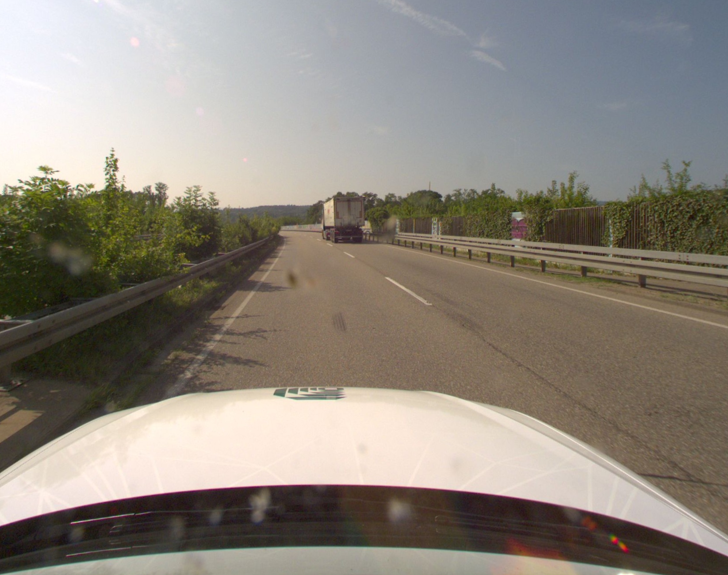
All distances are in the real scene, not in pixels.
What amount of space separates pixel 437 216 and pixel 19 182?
30551 mm

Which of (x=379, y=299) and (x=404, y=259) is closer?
(x=379, y=299)

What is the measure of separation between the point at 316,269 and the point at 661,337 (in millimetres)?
10208

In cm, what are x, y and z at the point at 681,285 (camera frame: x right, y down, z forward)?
(712, -14, 1109)

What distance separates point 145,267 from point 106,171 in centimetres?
161

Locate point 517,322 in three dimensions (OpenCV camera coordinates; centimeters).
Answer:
(227, 48, 713)

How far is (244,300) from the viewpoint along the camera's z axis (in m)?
8.98

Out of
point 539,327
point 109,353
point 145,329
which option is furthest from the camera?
point 539,327

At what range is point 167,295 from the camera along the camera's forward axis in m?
7.89

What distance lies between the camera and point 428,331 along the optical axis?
6.51m

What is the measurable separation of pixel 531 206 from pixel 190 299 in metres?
16.6

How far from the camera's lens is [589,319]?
7.36m

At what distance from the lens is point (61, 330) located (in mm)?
3971

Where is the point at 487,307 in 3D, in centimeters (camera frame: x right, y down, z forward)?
(216, 31, 832)

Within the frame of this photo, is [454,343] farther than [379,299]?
No

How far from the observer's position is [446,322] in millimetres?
7058

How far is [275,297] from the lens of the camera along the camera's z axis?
30.7ft

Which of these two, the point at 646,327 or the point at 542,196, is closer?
the point at 646,327

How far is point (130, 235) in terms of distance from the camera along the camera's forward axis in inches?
249

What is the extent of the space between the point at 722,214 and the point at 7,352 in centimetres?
1448

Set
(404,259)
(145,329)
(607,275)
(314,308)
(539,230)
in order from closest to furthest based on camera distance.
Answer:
1. (145,329)
2. (314,308)
3. (607,275)
4. (404,259)
5. (539,230)

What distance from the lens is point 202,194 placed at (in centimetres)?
1148

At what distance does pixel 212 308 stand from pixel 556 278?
8.77 m
